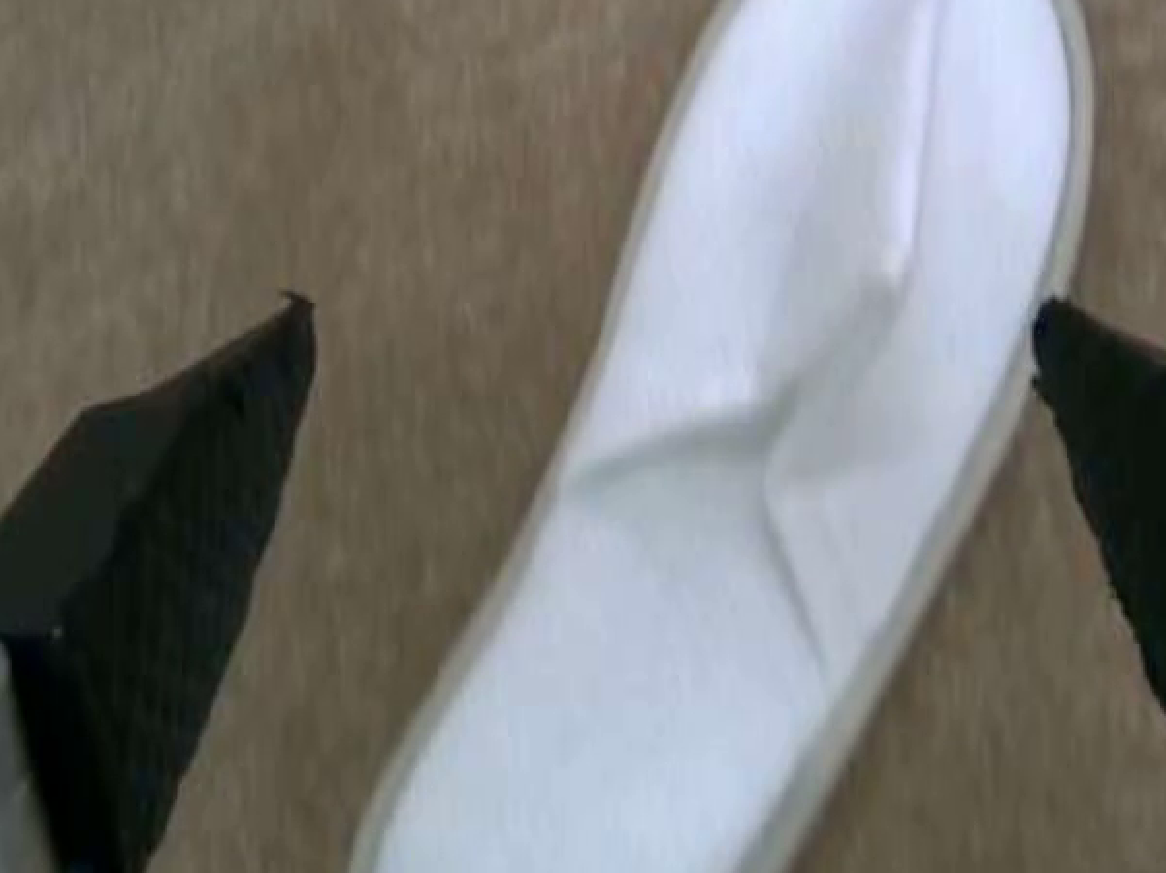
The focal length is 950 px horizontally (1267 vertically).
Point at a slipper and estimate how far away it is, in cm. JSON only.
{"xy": [856, 226], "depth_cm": 22.1}
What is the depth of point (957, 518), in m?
0.228
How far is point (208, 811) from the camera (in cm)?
25.4
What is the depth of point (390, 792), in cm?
24.1
